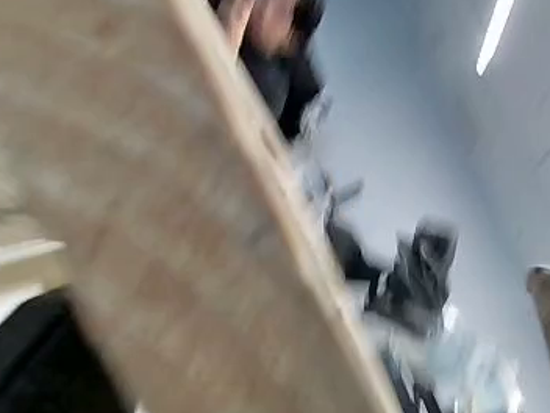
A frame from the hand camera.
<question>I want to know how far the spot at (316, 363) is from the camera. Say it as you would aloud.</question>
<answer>Two inches</answer>
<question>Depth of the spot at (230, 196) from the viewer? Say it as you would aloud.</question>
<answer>Two inches</answer>
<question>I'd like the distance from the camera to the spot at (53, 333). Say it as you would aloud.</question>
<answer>Three inches</answer>
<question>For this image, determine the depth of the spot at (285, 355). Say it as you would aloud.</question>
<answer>Two inches</answer>
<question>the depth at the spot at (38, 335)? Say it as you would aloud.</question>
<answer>Three inches</answer>
